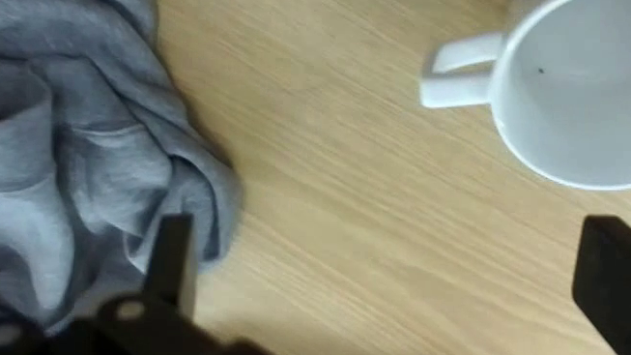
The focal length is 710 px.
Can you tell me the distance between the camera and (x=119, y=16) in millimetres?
387

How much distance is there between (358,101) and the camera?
16.80 inches

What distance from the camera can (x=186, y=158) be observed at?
41.6cm

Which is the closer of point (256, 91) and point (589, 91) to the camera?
point (589, 91)

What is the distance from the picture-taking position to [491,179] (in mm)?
439

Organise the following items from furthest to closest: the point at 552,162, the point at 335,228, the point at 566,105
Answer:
1. the point at 335,228
2. the point at 566,105
3. the point at 552,162

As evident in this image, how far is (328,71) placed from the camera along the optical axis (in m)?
0.420

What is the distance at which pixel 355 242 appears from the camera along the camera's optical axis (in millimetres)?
480

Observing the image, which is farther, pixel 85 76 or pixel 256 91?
pixel 256 91

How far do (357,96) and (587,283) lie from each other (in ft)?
0.900

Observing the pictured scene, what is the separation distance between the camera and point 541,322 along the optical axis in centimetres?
49.1

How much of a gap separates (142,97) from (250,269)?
0.536 feet

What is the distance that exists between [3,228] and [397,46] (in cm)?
27.5

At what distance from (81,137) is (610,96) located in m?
0.295

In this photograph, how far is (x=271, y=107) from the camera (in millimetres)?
439

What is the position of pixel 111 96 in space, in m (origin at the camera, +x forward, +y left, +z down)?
(0.392, 0.116, -0.046)

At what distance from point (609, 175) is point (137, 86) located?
24.8 centimetres

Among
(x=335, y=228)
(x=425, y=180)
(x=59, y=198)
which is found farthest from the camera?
(x=335, y=228)

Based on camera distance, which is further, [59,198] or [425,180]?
[425,180]

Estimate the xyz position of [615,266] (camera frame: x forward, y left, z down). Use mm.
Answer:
(149, -60, 18)

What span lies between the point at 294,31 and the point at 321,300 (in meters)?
0.201

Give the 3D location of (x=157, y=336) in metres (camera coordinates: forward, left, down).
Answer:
(0.108, 0.024, 0.024)

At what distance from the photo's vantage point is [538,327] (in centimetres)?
49.3
